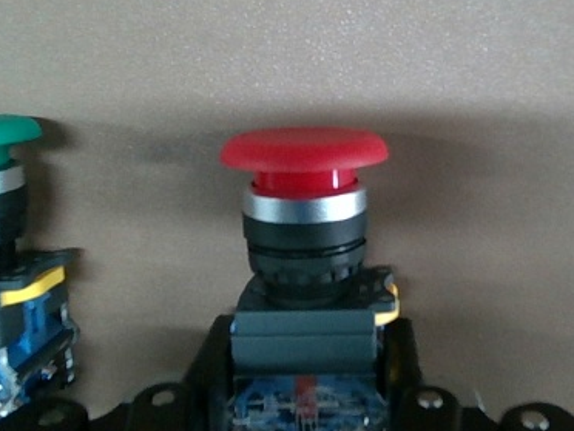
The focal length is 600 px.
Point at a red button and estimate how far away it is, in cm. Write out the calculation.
Pixel: (298, 161)
Endpoints: (222, 162), (377, 162)
Size in pixels = 377 - 222 = 155 px
True size ≈ 3.6 cm
Depth = focal length * true size / size in pixels = 600 * 3.6 / 155 = 13.9 cm
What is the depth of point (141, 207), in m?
0.162
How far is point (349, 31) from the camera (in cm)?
15.5
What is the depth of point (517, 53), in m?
0.153
